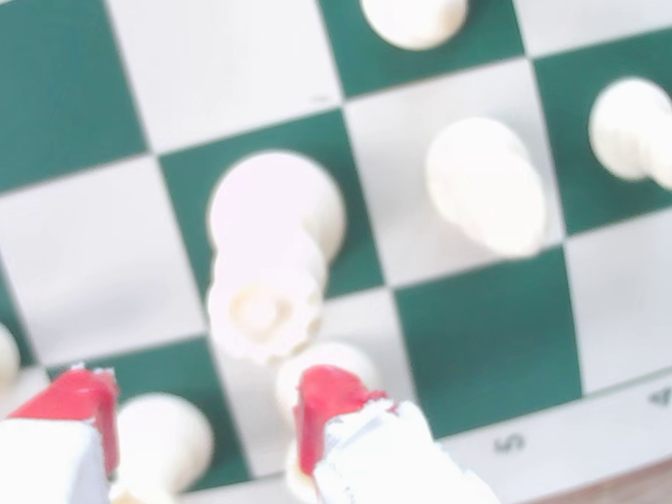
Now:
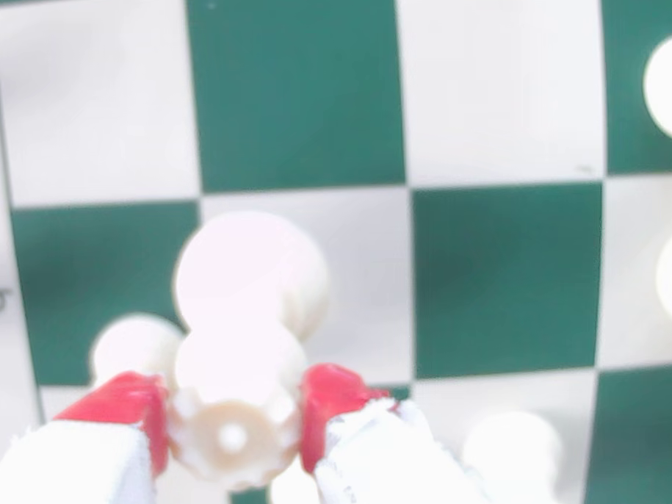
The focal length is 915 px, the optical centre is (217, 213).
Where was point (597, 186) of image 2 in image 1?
[337, 113]
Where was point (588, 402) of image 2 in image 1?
[390, 321]
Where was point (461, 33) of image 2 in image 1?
[168, 4]
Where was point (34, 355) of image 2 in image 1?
out of view
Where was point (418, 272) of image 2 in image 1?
[185, 228]
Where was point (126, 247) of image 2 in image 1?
out of view
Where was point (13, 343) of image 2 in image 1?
out of view
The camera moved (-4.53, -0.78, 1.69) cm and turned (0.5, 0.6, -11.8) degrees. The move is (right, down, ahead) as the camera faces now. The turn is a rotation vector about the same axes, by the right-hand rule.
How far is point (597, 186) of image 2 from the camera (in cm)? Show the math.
Same point in image 1: (337, 113)
Lens distortion: too large to triangulate
Depth by eye ≈ 15.3 cm
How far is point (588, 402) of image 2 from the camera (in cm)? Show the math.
Same point in image 1: (390, 321)
Lens distortion: too large to triangulate
Depth by eye ≈ 16.3 cm
